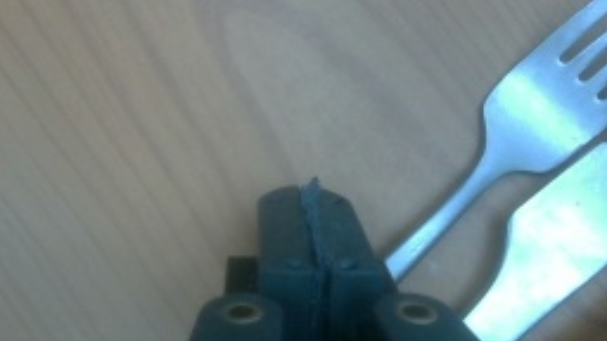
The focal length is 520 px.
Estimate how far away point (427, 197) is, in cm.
11.5
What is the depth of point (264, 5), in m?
0.119
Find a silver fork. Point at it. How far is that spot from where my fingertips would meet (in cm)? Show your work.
Where the fingertips would meet: pixel (293, 231), depth ≈ 11.2 cm
Silver fork: pixel (548, 112), depth ≈ 11.7 cm
Forward = object depth - fingertip depth = 11.7 - 11.2 = 0.5 cm
Right of the fingertips ≈ 5.9 cm
Down from the fingertips ≈ -2.7 cm
Straight-line distance = √(forward² + right² + down²) = √(0.5² + 5.9² + (-2.7)²) = 6.5 cm
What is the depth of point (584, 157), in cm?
11.1
